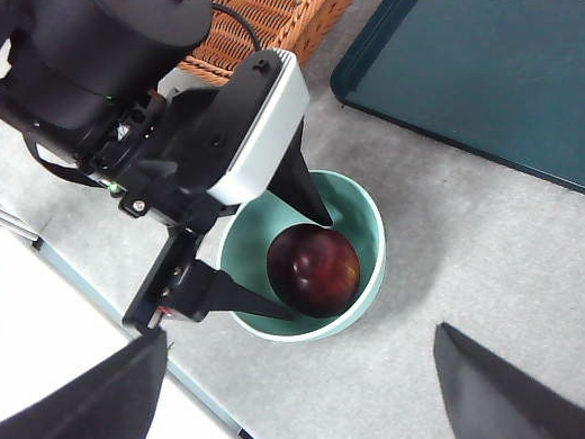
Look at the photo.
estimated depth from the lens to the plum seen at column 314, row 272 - 31.0 cm
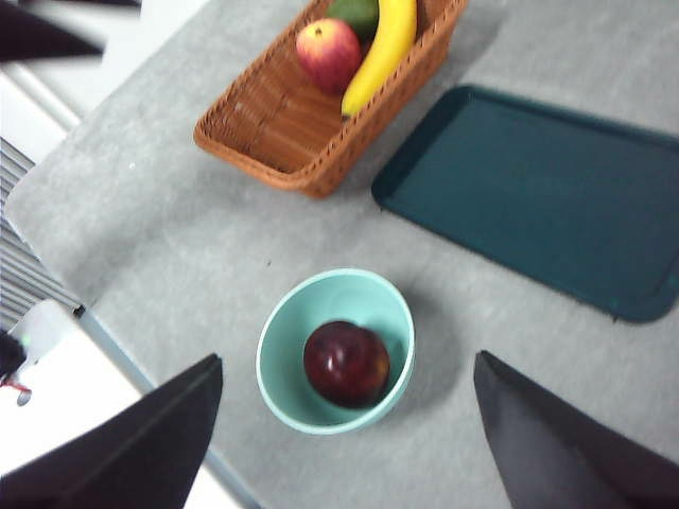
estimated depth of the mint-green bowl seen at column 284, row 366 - 36.2 cm
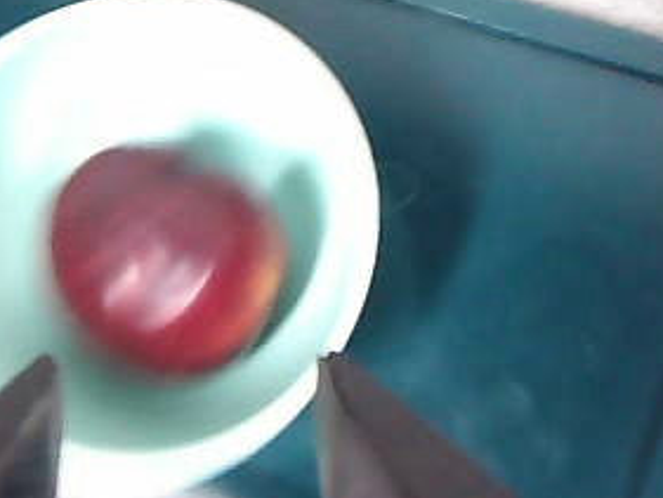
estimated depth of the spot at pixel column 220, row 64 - 28.0 cm
